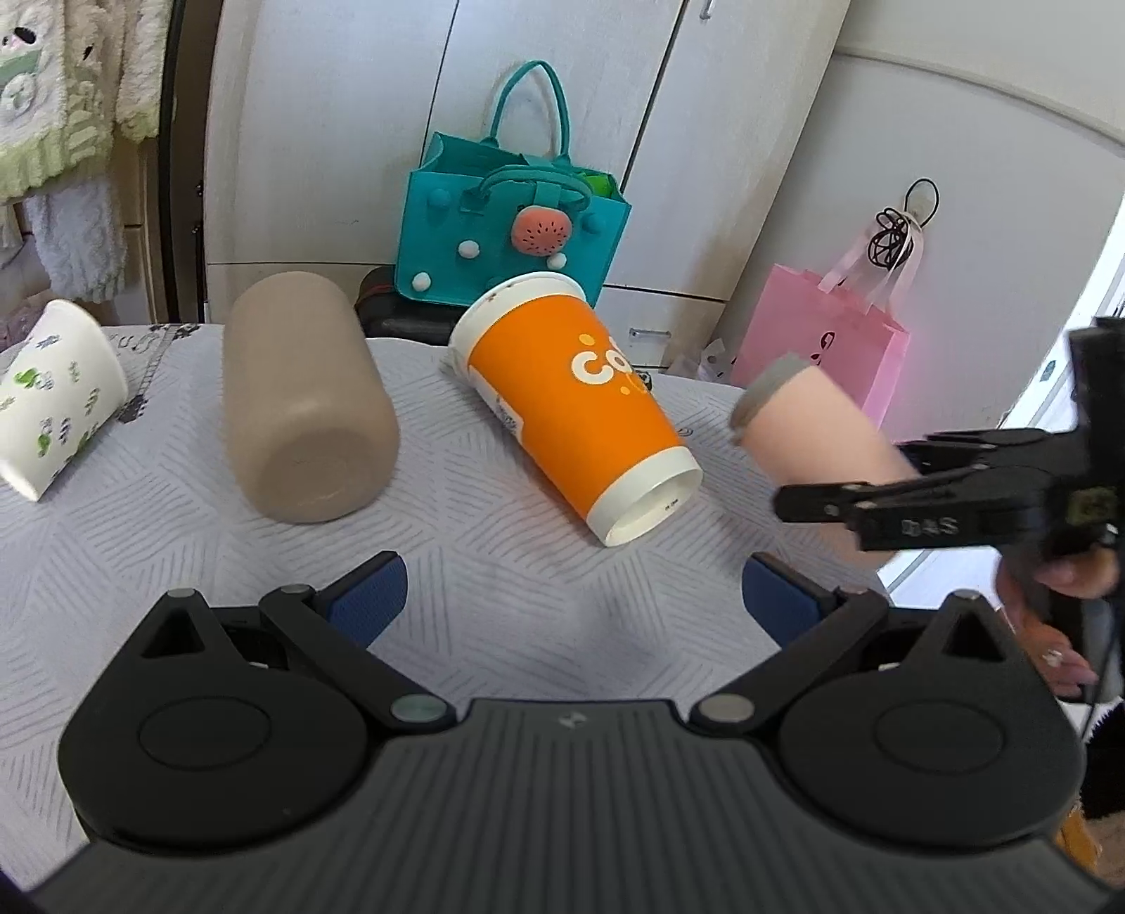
Within the frame, could more equal-width items be lined up side by side to the left of the pink paper bag at (806, 316) than to its right?
Answer:
Yes
From the camera's view, does putting your hand on the left side of the tan tumbler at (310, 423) and pushing move the tan tumbler toward the orange Coco cup?
Answer:
Yes
To shove the pink paper bag at (806, 316) toward the middle of the image, which side of it do you press on, right or left?
Answer:
Right
If a cord tied at the lens exactly reached the orange Coco cup, would it be too short for the tan tumbler?
Answer:
No
Suppose wrapping paper unrolled sideways across the frame reached the tan tumbler first and the orange Coco cup second. Which edge, left or right, did it start at?
Answer:
Left
